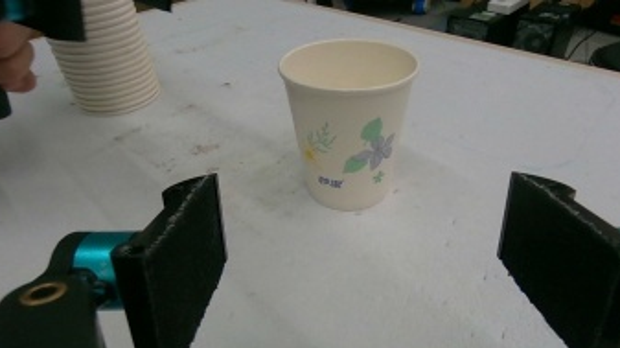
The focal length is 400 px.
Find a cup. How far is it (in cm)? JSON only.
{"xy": [348, 78], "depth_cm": 24.1}
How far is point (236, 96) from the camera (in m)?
0.366
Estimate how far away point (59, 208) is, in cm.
25.2
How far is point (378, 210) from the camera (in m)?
0.242
